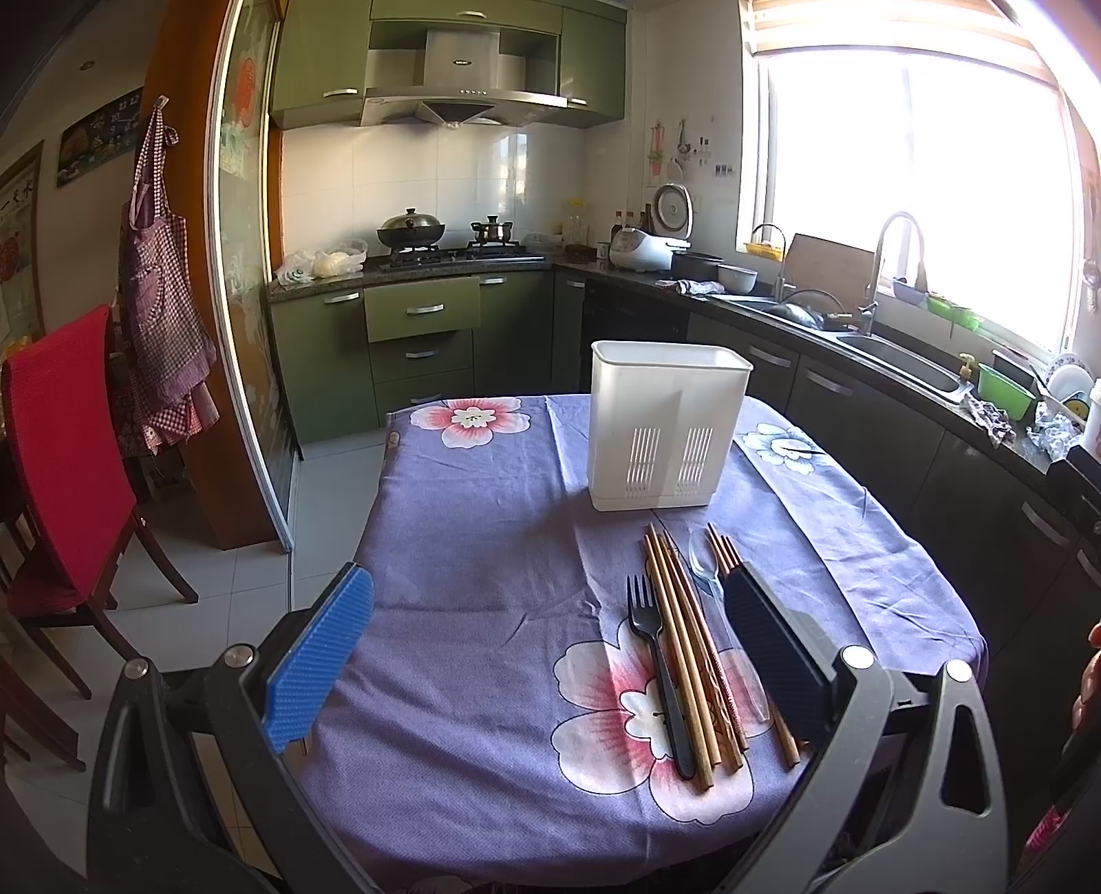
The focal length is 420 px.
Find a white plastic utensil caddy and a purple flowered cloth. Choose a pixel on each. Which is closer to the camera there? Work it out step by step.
White plastic utensil caddy: at (667, 405), depth: about 35.5 cm
Purple flowered cloth: at (490, 734), depth: about 21.9 cm
Comparison: 21.9 < 35.5
Answer: purple flowered cloth
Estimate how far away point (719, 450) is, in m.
0.385
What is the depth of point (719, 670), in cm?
25.4
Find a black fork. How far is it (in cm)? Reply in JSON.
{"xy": [644, 613], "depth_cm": 30.4}
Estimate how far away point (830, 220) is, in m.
1.171
